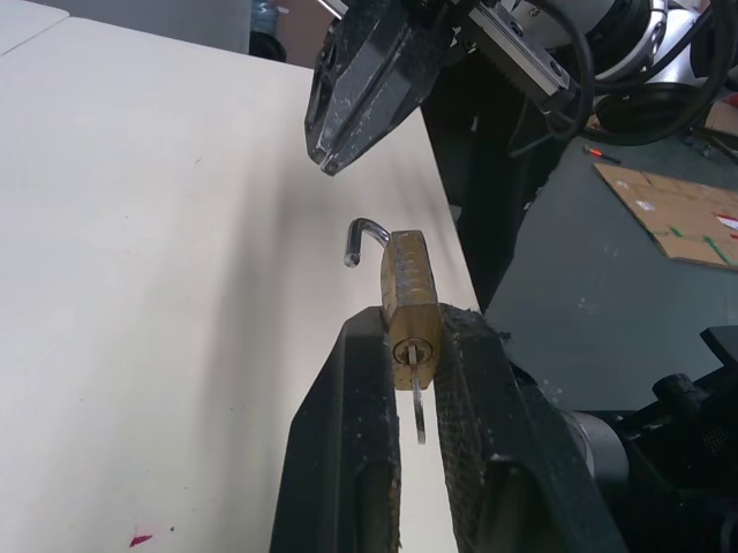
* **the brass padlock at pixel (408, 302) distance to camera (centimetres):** 8.6
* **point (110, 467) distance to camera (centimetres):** 17.1
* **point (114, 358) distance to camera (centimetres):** 20.3
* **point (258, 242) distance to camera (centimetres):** 28.4
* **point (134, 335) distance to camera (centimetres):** 21.5
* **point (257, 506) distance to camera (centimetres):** 17.4
